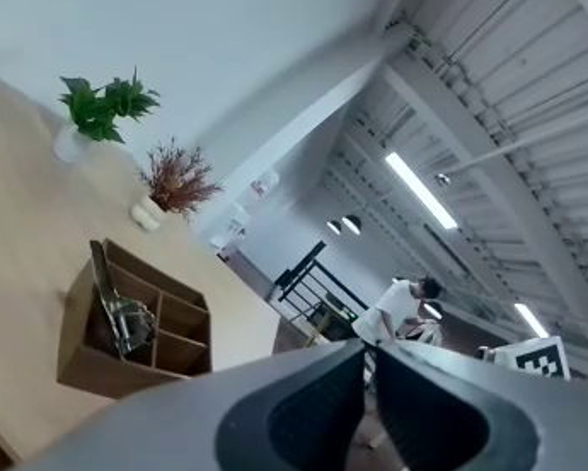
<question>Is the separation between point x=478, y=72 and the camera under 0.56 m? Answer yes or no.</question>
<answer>No.</answer>
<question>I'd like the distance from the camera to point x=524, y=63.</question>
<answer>Point x=524, y=63 sits about 1.03 m away.</answer>
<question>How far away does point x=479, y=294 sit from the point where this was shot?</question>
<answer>Somewhere near 3.57 m.</answer>
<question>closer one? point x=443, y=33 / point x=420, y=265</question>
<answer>Point x=443, y=33 is the nearer one.</answer>
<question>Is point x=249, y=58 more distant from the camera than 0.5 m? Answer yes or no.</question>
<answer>Yes.</answer>
